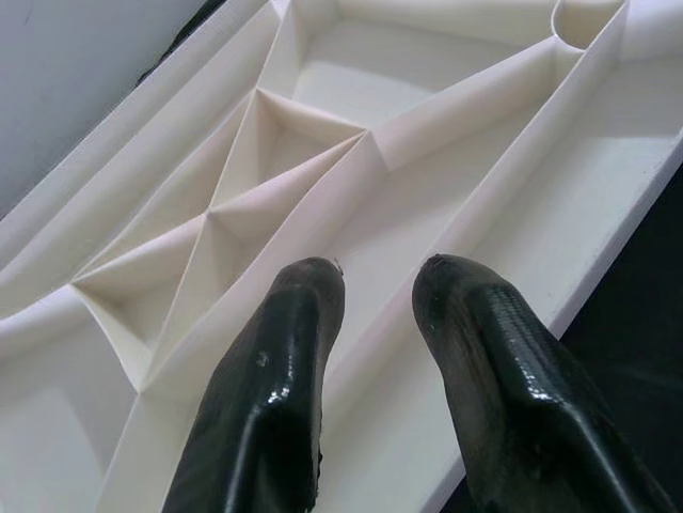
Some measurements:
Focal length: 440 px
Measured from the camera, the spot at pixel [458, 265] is 3.2 in away.
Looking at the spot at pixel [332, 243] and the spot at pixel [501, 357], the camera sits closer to the spot at pixel [501, 357].
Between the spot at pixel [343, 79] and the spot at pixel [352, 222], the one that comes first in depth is the spot at pixel [352, 222].
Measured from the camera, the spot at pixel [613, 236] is 5.6 in away.
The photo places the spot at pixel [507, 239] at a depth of 6.2 in.
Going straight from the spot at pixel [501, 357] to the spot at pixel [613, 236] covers 4.2 in.
